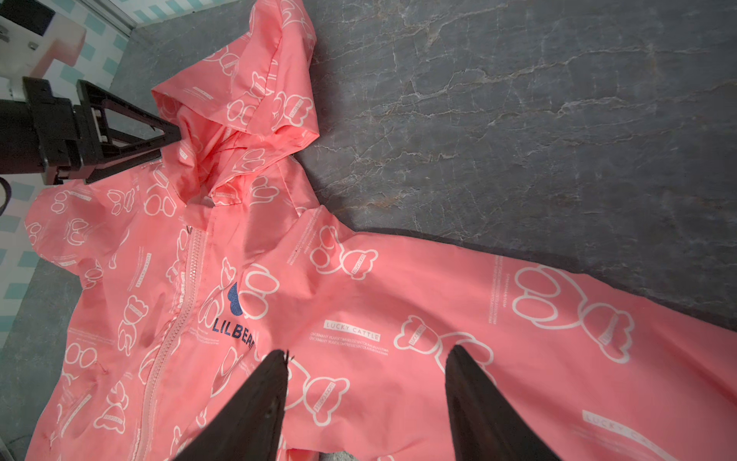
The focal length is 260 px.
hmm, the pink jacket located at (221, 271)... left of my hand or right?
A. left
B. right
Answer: A. left
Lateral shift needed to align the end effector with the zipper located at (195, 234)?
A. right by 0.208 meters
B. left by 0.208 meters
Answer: B. left by 0.208 meters
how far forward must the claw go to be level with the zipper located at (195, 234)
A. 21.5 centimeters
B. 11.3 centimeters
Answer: A. 21.5 centimeters
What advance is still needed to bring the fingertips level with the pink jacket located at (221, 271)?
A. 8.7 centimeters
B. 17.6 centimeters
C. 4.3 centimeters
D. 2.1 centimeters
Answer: B. 17.6 centimeters
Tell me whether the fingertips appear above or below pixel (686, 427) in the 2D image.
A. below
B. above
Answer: B. above
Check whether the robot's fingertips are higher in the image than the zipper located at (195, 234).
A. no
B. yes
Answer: A. no
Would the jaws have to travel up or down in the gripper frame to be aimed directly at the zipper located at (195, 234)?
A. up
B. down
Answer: B. down
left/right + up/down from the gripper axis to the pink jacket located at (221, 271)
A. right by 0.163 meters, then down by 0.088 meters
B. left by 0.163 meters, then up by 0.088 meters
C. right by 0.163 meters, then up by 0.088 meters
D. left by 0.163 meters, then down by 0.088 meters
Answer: D. left by 0.163 meters, then down by 0.088 meters
